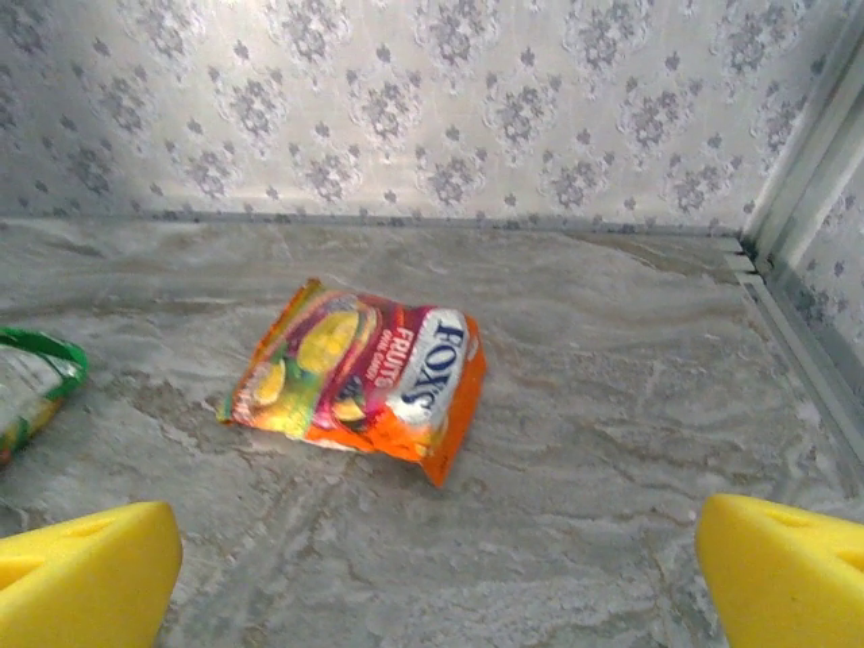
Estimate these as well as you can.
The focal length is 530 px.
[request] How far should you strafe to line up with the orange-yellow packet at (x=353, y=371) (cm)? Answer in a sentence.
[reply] Measured left/right from the fingertips, the orange-yellow packet at (x=353, y=371) sits 5.0 centimeters left.
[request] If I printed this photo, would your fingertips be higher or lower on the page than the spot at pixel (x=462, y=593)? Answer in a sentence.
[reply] In the photo, the fingertips appear higher than the spot at pixel (x=462, y=593).
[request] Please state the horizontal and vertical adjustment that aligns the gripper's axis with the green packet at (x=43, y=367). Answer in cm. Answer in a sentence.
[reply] The sideways and vertical offset from the gripper's axis to the green packet at (x=43, y=367) is 24.7 centimeters left and 9.4 centimeters down.
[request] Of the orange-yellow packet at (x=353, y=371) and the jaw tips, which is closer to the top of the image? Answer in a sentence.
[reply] The orange-yellow packet at (x=353, y=371) is closer to the top edge than the jaw tips.
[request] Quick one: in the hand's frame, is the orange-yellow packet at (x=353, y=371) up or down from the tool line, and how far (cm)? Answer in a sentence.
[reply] In the end effector's frame, the vertical correction needed to align with the orange-yellow packet at (x=353, y=371) is 9.4 centimeters down.
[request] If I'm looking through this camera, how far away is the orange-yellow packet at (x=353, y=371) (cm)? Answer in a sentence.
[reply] Relative to the camera, the orange-yellow packet at (x=353, y=371) sits at a depth of 32.7 centimeters.
